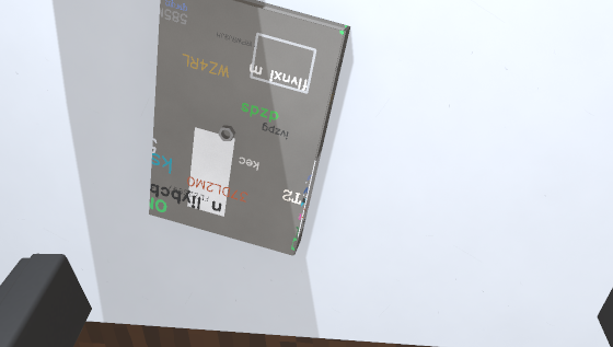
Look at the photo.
> Can you tell me which is farther away, the nut located at (226,137) or the point at (400,312)?
the point at (400,312)
> Roughly how far is the nut located at (226,137) from the book located at (247,93) in the actual scene in cm?
3.6 cm
> What's the range from the camera to the point at (177,148) in cm?
37.4 cm
> how far the point at (563,252) from the point at (215,340)
Measure in cm.
159.3 cm
> I'm trying to figure out if the point at (215,340) or the book located at (247,93) is closer to the camera. Which?
the book located at (247,93)
> In this picture, how far from the camera is the point at (342,132) in cm?
36.5 cm
> What's the depth of the point at (533,23) in this frame in cm?
30.8 cm
